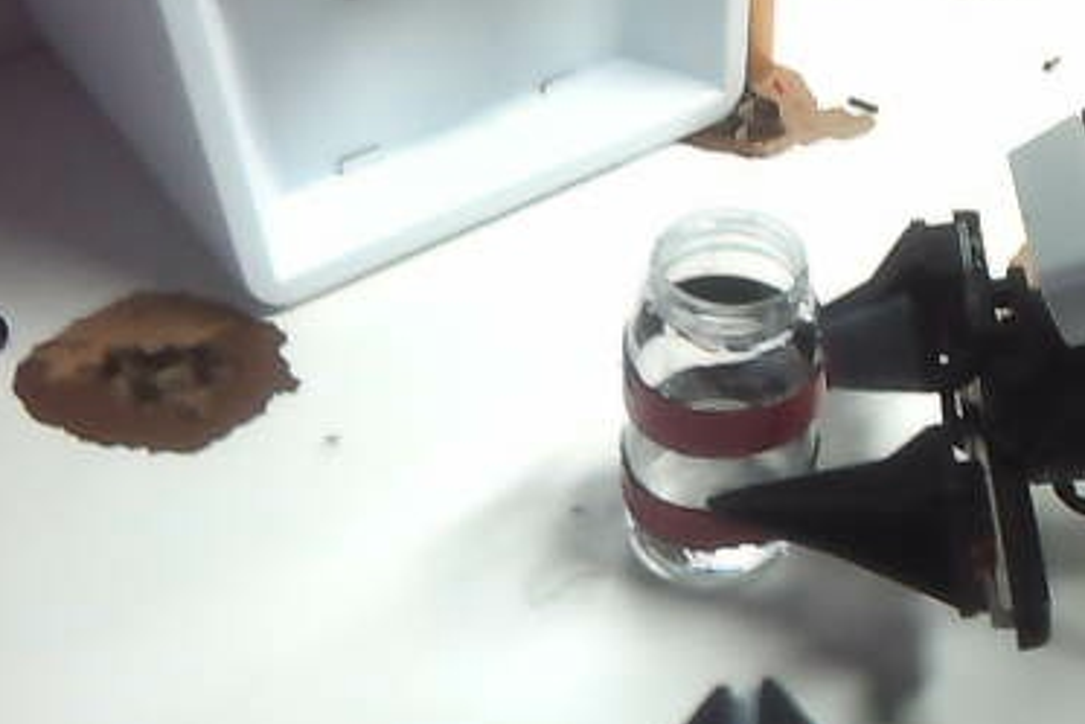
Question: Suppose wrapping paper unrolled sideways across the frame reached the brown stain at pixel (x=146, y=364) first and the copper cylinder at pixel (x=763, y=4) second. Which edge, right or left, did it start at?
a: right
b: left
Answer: b

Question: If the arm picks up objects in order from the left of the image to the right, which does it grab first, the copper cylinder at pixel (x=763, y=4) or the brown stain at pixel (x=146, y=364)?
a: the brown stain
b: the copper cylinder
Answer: a

